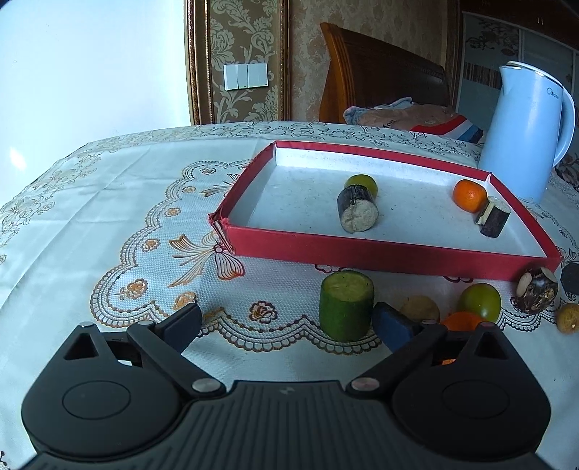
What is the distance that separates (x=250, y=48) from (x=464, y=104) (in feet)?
10.440

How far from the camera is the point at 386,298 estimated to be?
6.90 inches

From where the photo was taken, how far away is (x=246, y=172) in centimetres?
25.4

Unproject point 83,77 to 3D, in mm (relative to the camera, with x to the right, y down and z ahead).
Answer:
(-573, -459, 494)

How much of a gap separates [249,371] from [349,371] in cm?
5.5

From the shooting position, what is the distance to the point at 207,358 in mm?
138

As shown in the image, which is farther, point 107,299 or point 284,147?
point 284,147

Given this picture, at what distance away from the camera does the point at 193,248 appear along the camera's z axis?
0.215m

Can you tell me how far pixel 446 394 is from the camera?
1.95 inches

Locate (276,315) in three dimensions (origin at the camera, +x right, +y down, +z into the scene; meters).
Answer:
(-0.006, 0.047, 0.166)

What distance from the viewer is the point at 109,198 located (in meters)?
0.286

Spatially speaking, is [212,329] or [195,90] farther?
[195,90]

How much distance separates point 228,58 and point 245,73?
3.29 inches

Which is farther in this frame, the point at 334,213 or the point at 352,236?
the point at 334,213

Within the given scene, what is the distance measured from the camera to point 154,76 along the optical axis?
0.624m

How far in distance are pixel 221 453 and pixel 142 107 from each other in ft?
2.853

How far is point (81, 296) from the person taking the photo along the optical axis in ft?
0.540

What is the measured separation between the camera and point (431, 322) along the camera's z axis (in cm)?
9.3

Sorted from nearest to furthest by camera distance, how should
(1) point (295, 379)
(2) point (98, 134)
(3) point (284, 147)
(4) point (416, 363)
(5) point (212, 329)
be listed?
(4) point (416, 363), (1) point (295, 379), (5) point (212, 329), (3) point (284, 147), (2) point (98, 134)

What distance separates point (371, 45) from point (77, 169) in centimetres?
138.8

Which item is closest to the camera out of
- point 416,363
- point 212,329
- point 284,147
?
point 416,363

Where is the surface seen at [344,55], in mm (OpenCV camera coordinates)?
(251, -802, 956)

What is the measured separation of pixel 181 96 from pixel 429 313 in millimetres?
838
